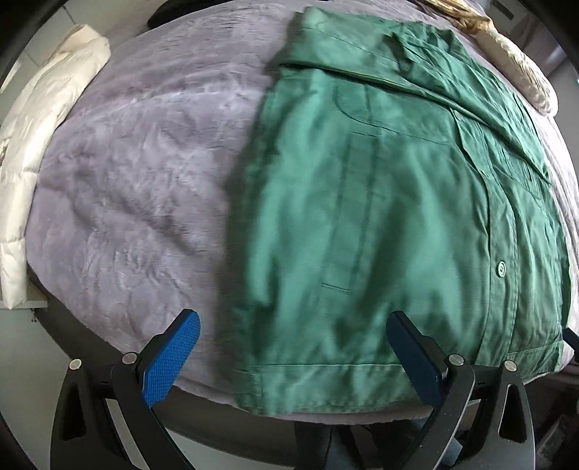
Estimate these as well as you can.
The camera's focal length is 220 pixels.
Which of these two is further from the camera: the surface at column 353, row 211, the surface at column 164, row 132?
surface at column 164, row 132
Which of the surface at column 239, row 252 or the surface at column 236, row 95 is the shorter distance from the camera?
surface at column 239, row 252
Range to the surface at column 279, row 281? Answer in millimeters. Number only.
144
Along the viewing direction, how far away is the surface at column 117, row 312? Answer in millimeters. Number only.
156
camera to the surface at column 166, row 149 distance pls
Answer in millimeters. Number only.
178
